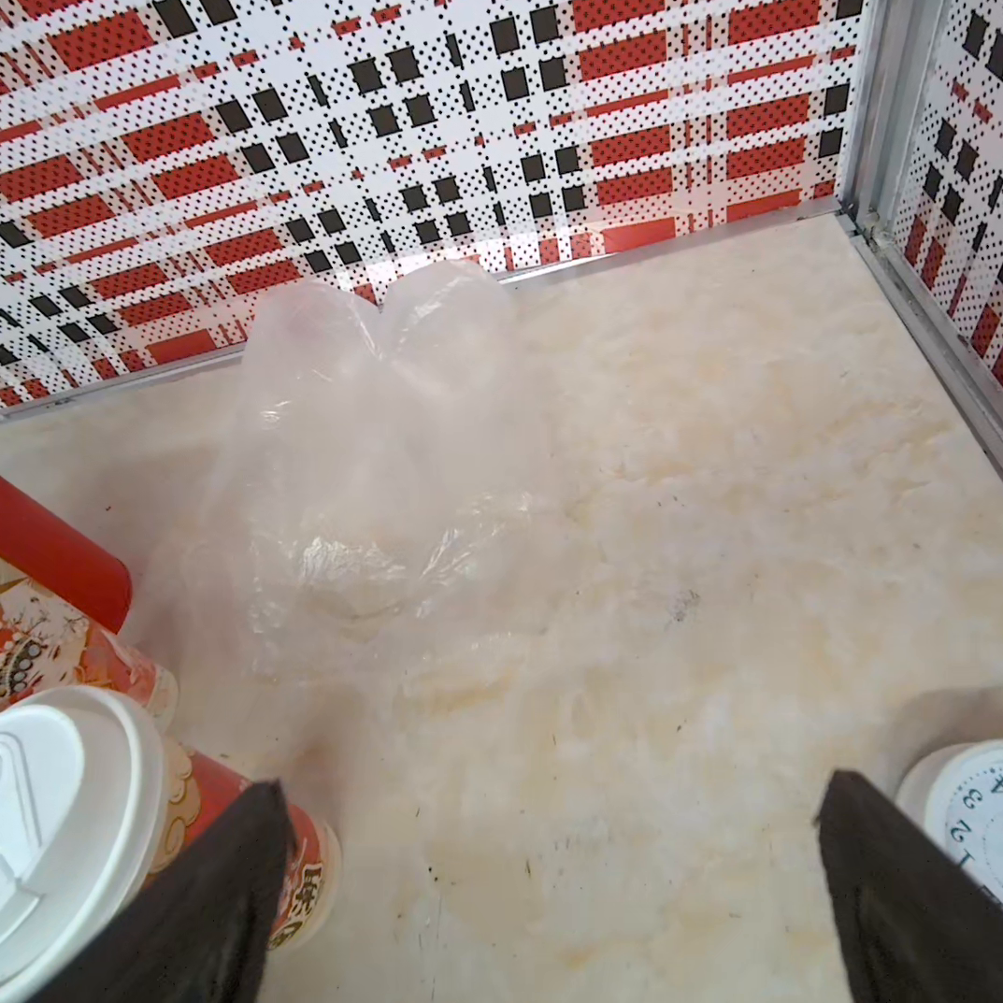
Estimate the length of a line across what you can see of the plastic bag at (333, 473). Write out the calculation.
Actual size ≈ 28.2 cm
Edge pixels: (207, 489), (549, 446)
Apparent size = √((549 - 207)² + (489 - 446)²) = 345 px
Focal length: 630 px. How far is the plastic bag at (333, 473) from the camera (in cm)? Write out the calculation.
Distance = focal length × actual size / apparent size = 630 × 28.2 / 345 = 51.5 cm
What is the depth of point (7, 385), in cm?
65.7
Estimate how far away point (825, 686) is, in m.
0.338
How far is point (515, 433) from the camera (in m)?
0.479
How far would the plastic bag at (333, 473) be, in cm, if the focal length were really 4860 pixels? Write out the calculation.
Distance = focal length × actual size / apparent size = 4860 × 28.2 / 345 = 397.3 cm
